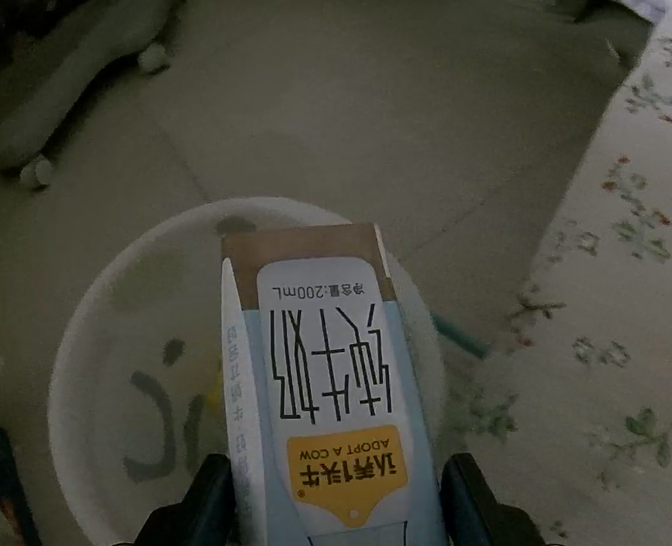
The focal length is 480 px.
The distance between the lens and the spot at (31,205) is 75.3 cm.
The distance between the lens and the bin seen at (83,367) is 21.6 cm.
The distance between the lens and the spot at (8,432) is 54.7 cm.
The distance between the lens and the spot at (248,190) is 64.1 cm.
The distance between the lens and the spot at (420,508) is 8.3 cm.
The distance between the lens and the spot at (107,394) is 23.2 cm.
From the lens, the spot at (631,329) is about 15.1 cm away.
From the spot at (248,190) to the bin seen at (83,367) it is 45.4 cm.
